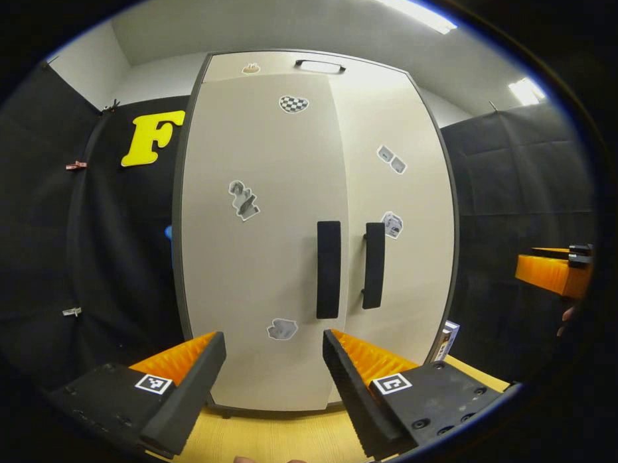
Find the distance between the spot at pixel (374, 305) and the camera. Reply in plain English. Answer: Its depth is about 10.6 inches.
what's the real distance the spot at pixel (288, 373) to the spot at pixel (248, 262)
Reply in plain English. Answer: It comes to 8.9 inches.
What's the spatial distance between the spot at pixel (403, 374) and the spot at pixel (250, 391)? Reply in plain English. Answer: Around 13.7 inches.
